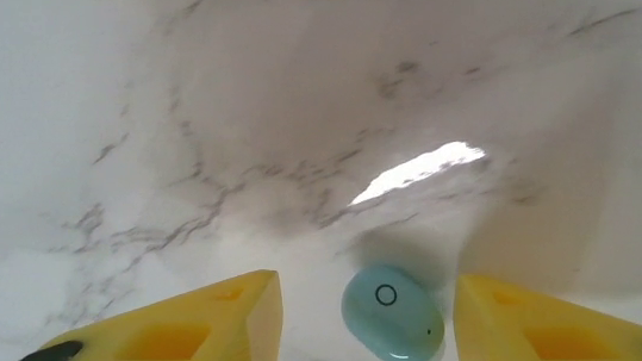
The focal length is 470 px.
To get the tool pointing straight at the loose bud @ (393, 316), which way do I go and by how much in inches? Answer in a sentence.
Lining up the fingers on the loose bud @ (393, 316) means moving them 0.2 in to the right and 0.2 in down.
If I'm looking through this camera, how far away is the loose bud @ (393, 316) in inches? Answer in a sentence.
The scene depth at the loose bud @ (393, 316) is 3.7 in.
